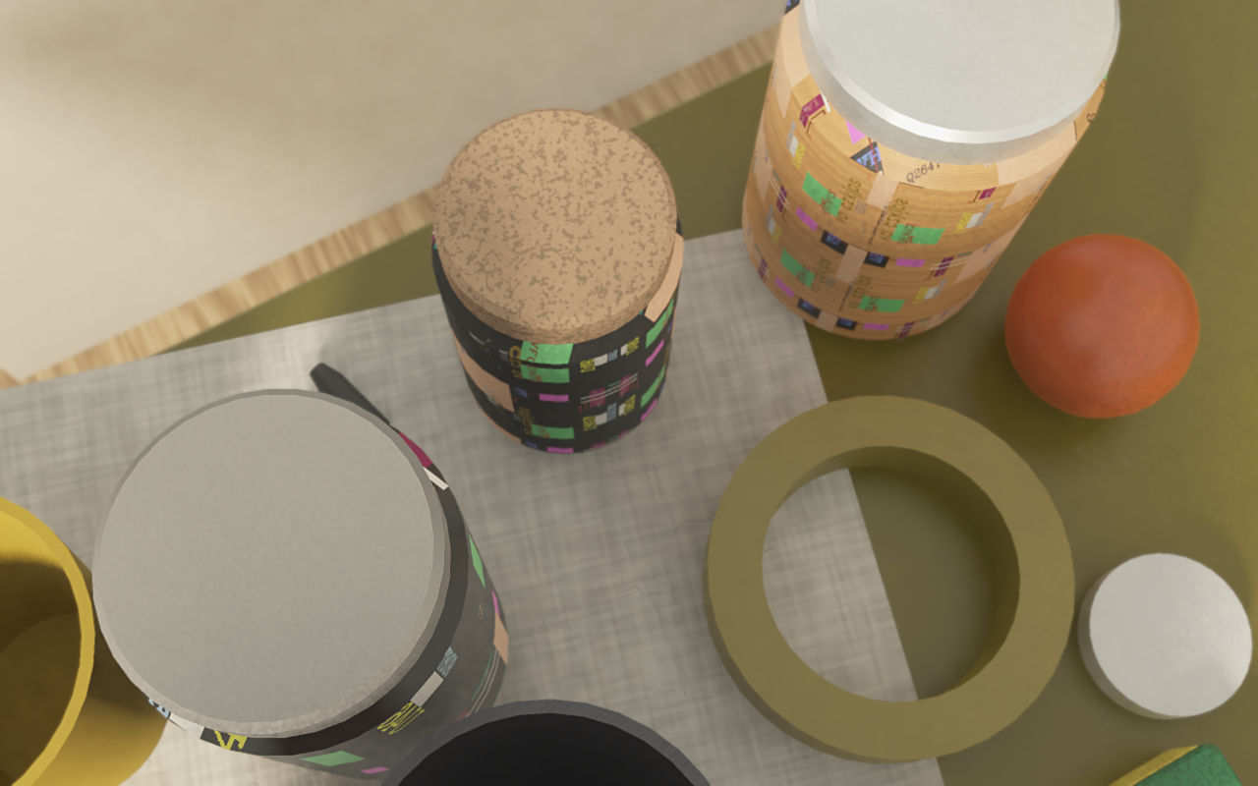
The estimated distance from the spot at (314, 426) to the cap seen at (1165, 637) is 10.5 inches.
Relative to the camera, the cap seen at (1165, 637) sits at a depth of 15.9 inches.
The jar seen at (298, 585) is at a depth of 10.5 inches.
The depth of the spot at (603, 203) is 13.2 inches.
